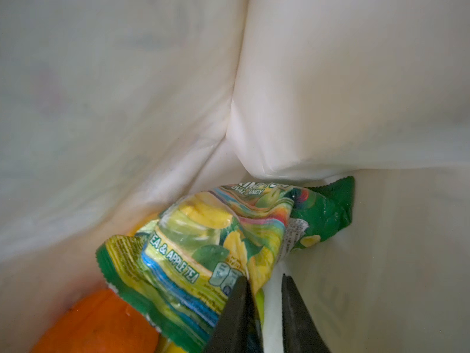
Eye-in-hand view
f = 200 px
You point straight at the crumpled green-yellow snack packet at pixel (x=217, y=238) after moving 21mm to the left and 16mm up.
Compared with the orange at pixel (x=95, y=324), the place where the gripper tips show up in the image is higher.
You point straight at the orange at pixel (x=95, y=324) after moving 104mm to the left and 46mm down.
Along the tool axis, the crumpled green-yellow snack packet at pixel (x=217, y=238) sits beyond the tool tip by 13mm.
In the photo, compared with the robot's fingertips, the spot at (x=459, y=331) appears lower.
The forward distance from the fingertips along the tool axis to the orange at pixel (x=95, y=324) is 10mm.
